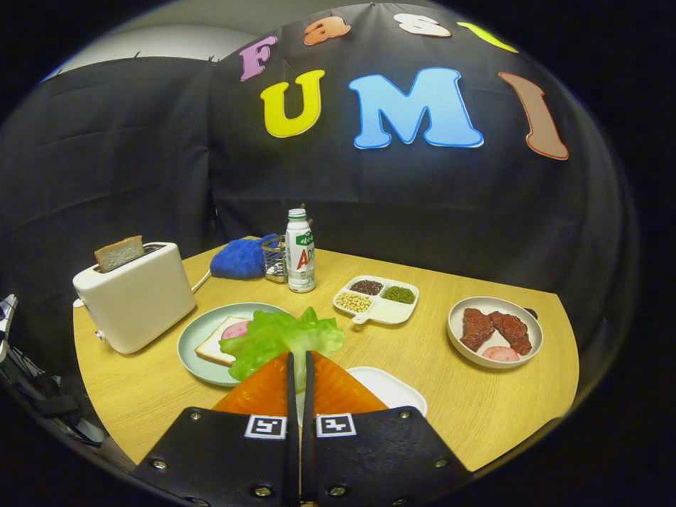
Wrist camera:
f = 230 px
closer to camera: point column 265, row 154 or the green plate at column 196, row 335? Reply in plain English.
The closer one is the green plate at column 196, row 335.

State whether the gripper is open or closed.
Closed, or nearly so.

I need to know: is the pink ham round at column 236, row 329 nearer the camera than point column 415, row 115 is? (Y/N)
Y.

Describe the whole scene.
A gripper reaches over a light wooden table set with food, dishes and a kitchen appliance. Around the table there is a dark cloth backdrop decorated with large colourful letters.

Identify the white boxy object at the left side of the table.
It is a toaster.

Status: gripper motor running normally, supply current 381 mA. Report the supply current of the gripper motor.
The gripper motor's supply current is 381 mA.

